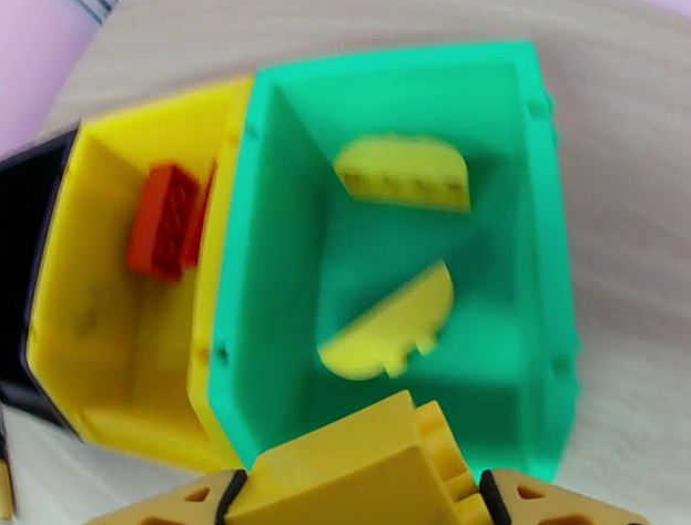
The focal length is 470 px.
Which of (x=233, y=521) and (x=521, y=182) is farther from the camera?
(x=521, y=182)

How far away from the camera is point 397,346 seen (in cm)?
18.3

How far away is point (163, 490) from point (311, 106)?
226 millimetres

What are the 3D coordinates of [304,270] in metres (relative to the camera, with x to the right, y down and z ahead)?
(-0.019, 0.004, 0.217)

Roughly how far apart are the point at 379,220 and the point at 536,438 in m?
0.14

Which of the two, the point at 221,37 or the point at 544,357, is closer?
the point at 544,357

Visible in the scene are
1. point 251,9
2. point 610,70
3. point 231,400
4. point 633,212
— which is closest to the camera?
point 231,400

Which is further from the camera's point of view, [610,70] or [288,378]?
[610,70]

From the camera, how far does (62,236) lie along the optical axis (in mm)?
213

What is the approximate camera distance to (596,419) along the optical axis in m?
0.18

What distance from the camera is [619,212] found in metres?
0.20

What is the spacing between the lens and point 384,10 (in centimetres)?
28.6

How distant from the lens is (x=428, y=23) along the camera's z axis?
27.1 cm

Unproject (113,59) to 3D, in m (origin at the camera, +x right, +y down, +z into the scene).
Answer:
(-0.229, -0.199, 0.381)

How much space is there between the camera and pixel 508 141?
0.20 meters

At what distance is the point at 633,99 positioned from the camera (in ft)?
0.70

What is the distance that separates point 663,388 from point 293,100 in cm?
21.6

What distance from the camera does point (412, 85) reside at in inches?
7.15

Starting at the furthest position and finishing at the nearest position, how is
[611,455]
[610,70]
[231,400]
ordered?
[610,70], [611,455], [231,400]

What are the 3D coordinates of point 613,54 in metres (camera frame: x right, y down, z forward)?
(0.161, -0.127, 0.225)

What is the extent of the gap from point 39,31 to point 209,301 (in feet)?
1.54

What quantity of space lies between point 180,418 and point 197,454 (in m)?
0.04

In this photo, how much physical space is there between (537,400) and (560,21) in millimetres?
236
